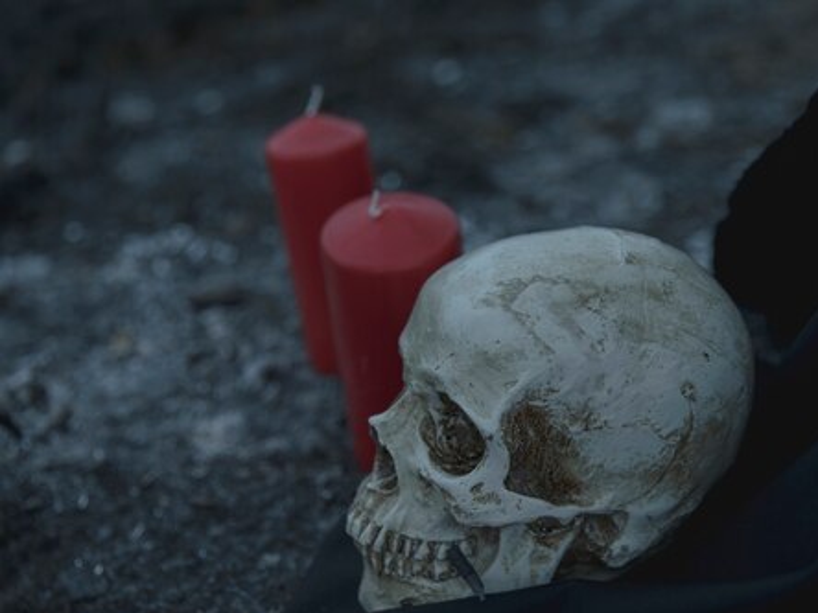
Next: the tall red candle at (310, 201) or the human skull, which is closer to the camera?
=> the human skull
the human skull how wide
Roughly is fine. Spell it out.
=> six inches
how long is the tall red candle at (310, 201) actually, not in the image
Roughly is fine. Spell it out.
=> six inches
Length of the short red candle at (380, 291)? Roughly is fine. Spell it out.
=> six inches
